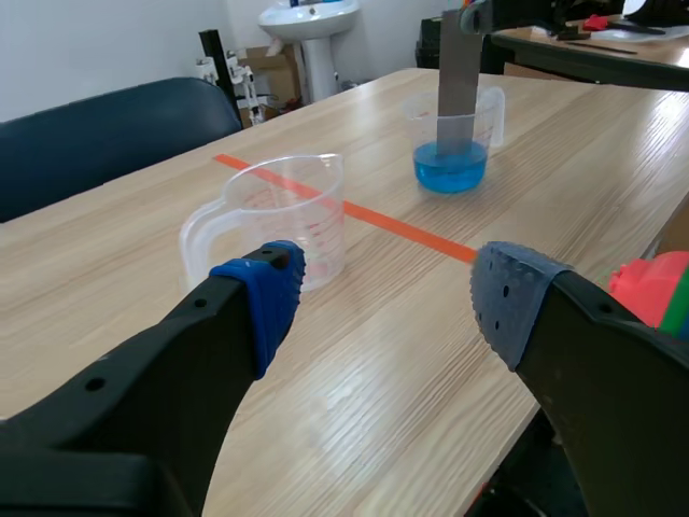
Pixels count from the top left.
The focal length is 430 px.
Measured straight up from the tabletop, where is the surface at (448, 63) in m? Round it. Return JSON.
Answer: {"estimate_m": 0.13}
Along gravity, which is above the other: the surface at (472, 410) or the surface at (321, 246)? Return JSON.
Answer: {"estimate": "surface at (321, 246)"}
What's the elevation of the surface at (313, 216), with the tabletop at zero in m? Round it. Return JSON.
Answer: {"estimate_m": 0.07}
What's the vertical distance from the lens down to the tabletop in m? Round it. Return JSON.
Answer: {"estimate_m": 0.22}
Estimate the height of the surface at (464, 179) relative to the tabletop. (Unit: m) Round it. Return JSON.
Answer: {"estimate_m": 0.02}
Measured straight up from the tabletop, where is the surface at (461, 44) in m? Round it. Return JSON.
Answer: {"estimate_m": 0.14}
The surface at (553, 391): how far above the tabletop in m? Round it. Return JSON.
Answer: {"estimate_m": 0.13}
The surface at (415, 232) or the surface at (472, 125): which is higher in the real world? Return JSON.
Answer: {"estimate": "surface at (472, 125)"}
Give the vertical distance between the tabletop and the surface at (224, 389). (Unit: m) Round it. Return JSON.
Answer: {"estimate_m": 0.14}
